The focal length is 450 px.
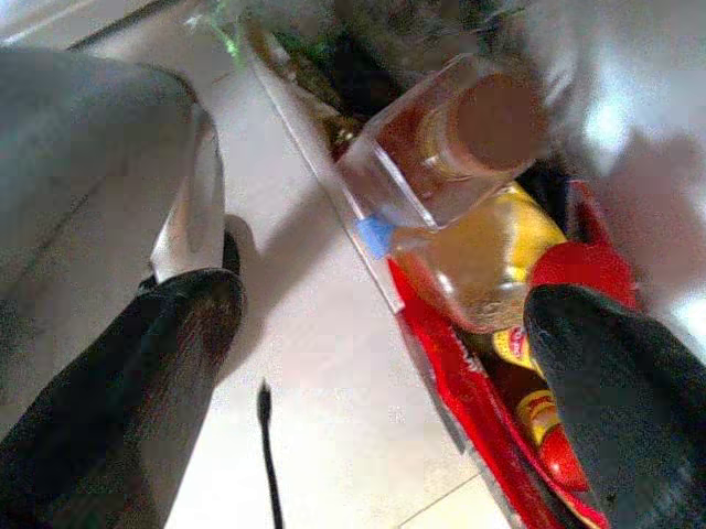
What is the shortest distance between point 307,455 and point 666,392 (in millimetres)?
638

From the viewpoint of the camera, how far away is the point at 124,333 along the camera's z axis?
2.70 inches

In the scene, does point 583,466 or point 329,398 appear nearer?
point 583,466

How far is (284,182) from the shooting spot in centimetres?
60.0

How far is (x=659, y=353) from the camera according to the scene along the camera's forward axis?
0.220ft

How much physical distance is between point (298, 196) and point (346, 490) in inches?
16.75

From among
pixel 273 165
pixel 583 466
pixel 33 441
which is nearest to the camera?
pixel 33 441

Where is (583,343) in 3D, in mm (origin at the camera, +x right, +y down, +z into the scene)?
(41, 15, 80)

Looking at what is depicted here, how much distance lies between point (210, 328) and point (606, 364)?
2.73 inches

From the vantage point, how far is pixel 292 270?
2.026 ft

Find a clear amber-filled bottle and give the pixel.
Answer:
(463, 265)

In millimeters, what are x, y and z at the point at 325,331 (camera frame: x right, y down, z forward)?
(-39, 100, 626)

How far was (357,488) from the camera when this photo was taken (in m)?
0.64

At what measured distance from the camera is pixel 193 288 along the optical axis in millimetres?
81

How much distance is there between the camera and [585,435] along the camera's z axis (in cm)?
8.0

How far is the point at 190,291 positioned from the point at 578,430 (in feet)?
0.25

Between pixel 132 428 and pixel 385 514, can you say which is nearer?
pixel 132 428

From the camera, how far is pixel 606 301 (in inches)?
3.26
